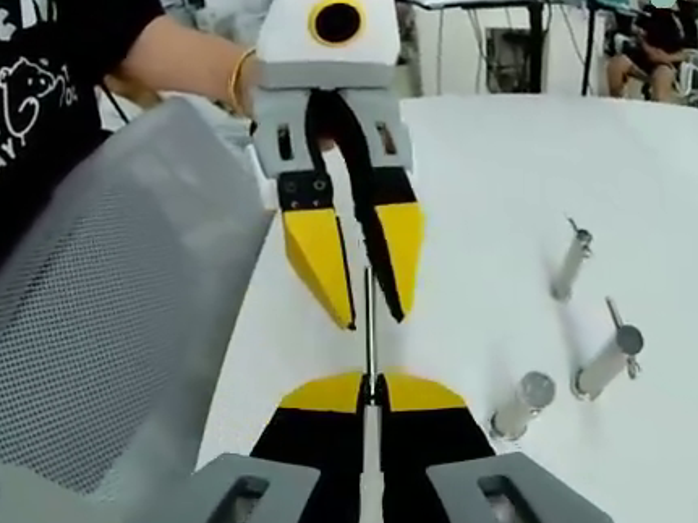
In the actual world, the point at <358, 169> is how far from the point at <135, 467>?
31 centimetres
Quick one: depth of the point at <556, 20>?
130 centimetres
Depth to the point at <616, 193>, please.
29 centimetres
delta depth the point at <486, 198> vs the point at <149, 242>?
6 centimetres
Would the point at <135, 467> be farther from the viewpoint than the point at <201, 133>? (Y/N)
N
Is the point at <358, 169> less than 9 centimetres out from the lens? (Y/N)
N
